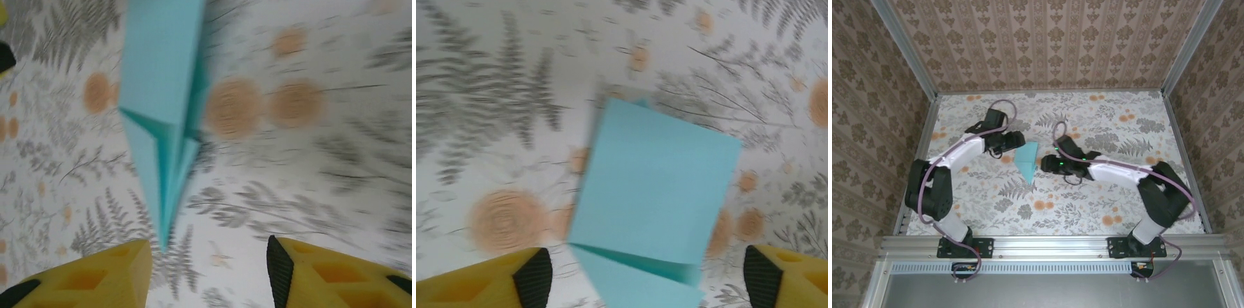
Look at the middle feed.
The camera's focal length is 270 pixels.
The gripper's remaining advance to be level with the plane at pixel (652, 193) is 8 cm.
